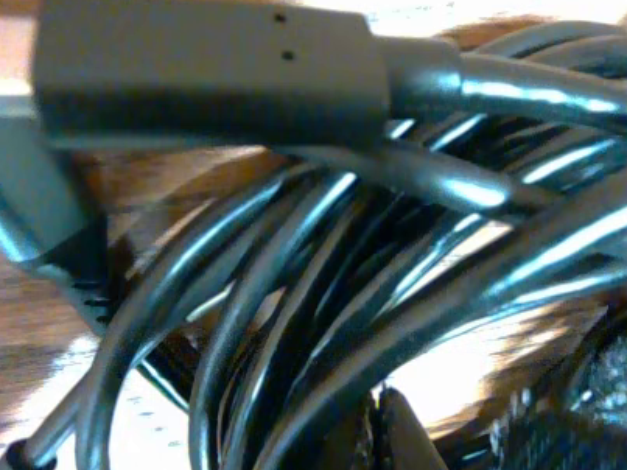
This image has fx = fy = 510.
What's the length of the vector from the point at (157, 294) to the point at (175, 375)? Report lengths in inches. Leave out the unit.

0.8

For this image, determine the depth of the point at (598, 312). Report lengths in inches. Leave out the unit.

4.2

Estimate the camera's range to the point at (497, 416). Report lengths in inches. Leave out the unit.

4.6

